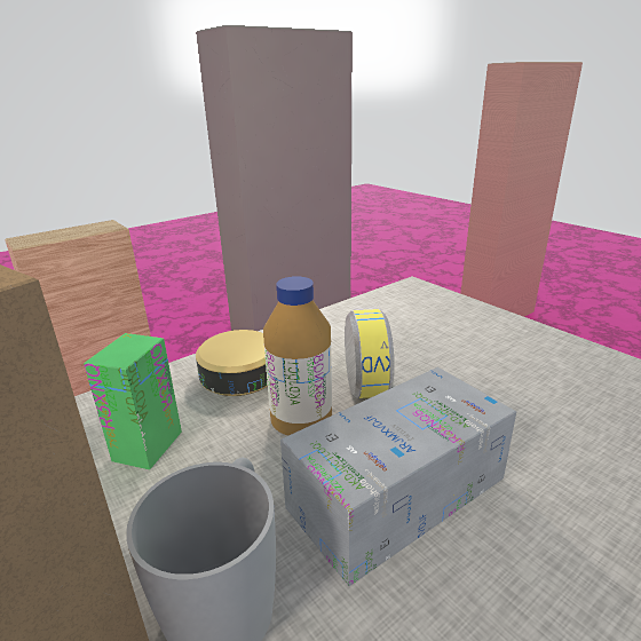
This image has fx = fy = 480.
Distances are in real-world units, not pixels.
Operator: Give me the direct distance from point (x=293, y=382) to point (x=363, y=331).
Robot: 8.1 centimeters.
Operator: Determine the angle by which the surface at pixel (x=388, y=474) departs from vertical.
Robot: 90°.
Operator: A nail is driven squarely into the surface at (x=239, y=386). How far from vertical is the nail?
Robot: 90°.
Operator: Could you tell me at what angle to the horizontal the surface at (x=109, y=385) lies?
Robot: 90°.
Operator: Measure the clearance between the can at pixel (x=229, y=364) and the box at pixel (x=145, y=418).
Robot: 5.8 centimeters.
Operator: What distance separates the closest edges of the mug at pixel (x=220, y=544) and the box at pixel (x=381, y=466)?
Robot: 2.2 centimeters.
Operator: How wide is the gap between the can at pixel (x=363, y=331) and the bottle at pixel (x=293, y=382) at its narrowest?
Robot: 2.2 centimeters.
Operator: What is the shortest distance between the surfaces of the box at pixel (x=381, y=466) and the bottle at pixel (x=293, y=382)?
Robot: 5.5 centimeters.
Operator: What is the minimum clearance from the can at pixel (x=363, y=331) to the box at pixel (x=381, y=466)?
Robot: 3.8 centimeters.
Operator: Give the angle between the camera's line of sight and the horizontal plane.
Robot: 27°.
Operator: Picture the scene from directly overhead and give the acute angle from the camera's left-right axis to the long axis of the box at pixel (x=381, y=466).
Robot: 35°.
